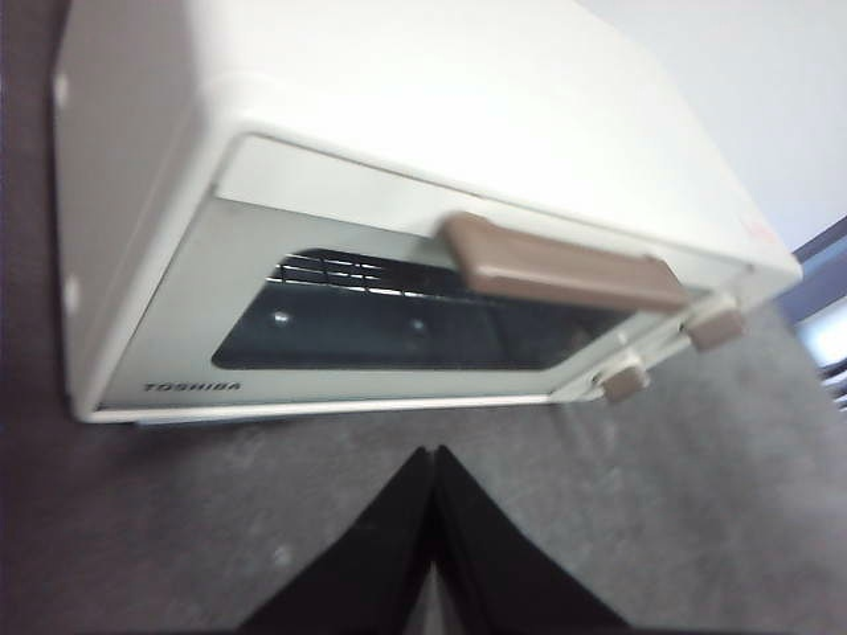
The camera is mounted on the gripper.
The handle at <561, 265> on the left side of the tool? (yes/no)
no

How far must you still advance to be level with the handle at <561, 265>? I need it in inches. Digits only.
4.3

